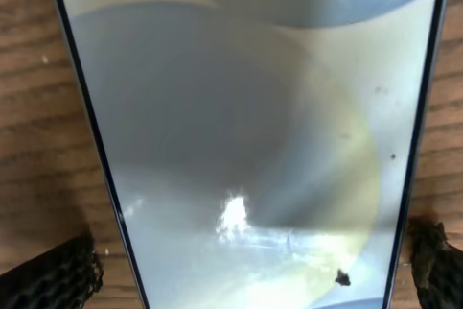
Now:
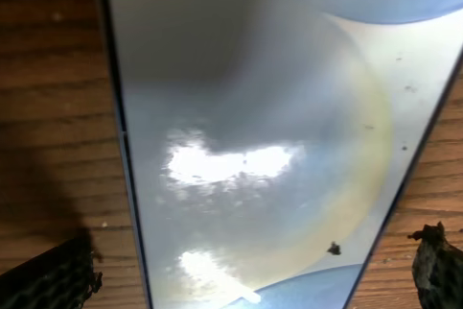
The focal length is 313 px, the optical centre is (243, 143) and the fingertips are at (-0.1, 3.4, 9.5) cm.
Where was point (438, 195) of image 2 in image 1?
out of view
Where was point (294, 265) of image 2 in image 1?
[303, 298]
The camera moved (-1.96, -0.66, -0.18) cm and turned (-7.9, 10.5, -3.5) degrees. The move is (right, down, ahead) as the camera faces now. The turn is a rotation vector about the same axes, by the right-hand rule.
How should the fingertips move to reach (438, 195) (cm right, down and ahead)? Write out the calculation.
Same point in image 1: out of view, so can't triangulate
Estimated depth ≈ 10.5 cm
Right of the camera = (x − centre x) × depth / focal length = (438 − 243) × 10.5 / 313 = 6.5 cm
Down from the camera = (y − centre y) × depth / focal length = (195 − 143) × 10.5 / 313 = 1.7 cm
From the fingertips = (right, down, depth) − fingertips = (6.5, 1.7, 10.5) − (-0.1, 3.4, 9.5) = (6.6, -1.7, 1.0) cm
Between the fingers? no
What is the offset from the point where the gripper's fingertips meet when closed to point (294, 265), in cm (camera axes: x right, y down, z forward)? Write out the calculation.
Same point in image 1: (303, 298)
Lens distortion: small
With the camera's turn undone = (303, 298) rotated by (7.9, -10.5, 3.5) degrees = (236, 247)
Parallax in x = 236 − 294 = -58 px
Pixels from centre = 236 − 243 = -7 px
Depth = (focal length × move right − pixels from centre × move ahead) / parallax = (313 × (-1.96) − (-7) × (-0.18)) / (-58) = (-613.48 − 1.26) / (-58) = -614.74 / (-58) = 10.6 cm
Right of the camera = (x − centre x) × depth / focal length = (294 − 243) × 10.6 / 313 = 1.7 cm
Down from the camera = (y − centre y) × depth / focal length = (265 − 143) × 10.6 / 313 = 4.1 cm
From the fingertips = (right, down, depth) − fingertips = (1.7, 4.1, 10.6) − (-0.1, 3.4, 9.5) = (1.8, 0.7, 1.1) cm
Between the fingers? maybe
